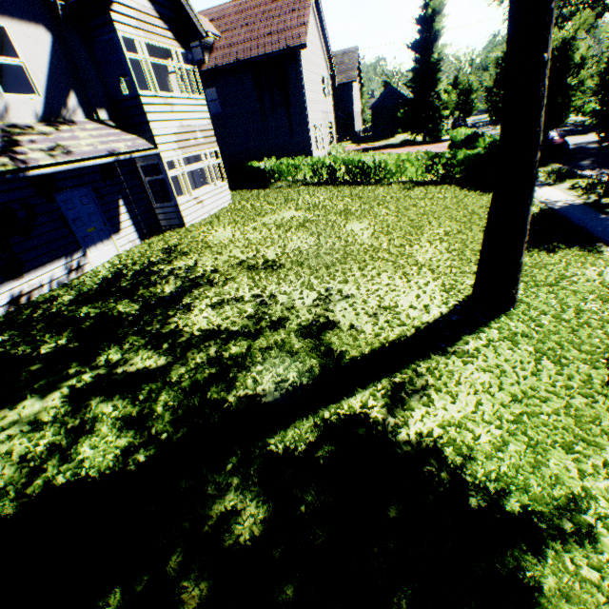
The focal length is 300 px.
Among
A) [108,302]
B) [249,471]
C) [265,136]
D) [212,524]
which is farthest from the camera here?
[265,136]

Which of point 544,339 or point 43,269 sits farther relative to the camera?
point 43,269

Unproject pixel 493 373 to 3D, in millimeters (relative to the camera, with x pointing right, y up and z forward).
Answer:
(2963, -1082, 4777)

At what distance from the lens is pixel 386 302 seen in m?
6.70

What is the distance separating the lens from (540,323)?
5.77 m

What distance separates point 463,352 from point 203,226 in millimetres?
10245

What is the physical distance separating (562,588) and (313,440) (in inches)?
98.6

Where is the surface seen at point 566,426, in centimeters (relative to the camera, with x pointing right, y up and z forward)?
(338, -158, 393)

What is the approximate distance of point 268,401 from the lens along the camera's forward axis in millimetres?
4379

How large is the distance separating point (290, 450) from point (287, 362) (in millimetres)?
1574

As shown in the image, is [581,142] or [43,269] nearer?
[43,269]

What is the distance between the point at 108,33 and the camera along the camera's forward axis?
30.1 ft

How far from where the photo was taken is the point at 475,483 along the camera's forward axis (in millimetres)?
3316

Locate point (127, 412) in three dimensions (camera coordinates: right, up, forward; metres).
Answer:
(-2.47, -1.51, 4.25)

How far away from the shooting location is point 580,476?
11.2 feet

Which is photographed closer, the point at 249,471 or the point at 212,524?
the point at 212,524

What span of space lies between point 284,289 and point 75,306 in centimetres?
499

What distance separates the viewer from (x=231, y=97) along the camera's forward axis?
20.9 m

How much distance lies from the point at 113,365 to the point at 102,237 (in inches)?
257

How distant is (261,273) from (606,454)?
708 cm

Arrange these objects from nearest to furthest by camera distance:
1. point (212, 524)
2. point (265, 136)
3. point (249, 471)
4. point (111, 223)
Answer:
point (212, 524) < point (249, 471) < point (111, 223) < point (265, 136)

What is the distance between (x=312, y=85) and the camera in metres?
21.5

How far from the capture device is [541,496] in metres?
3.19
